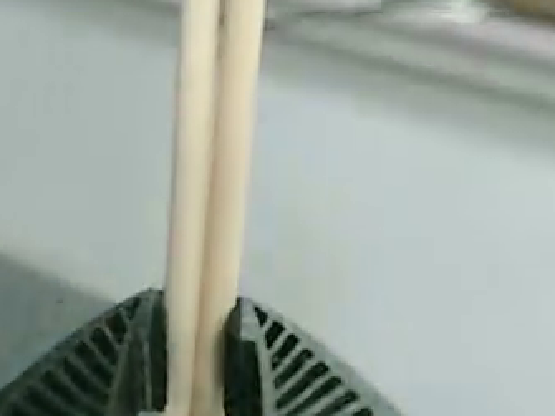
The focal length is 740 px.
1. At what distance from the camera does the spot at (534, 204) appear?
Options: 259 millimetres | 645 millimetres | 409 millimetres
409 millimetres
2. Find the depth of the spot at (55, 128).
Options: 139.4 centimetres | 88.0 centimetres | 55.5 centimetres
55.5 centimetres
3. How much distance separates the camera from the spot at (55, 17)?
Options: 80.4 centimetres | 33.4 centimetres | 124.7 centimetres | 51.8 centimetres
51.8 centimetres
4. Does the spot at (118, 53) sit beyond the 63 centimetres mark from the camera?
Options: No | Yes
No
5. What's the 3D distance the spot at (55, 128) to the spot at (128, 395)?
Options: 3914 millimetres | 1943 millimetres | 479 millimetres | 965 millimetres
479 millimetres
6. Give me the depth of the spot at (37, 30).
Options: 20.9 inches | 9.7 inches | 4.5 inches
20.9 inches
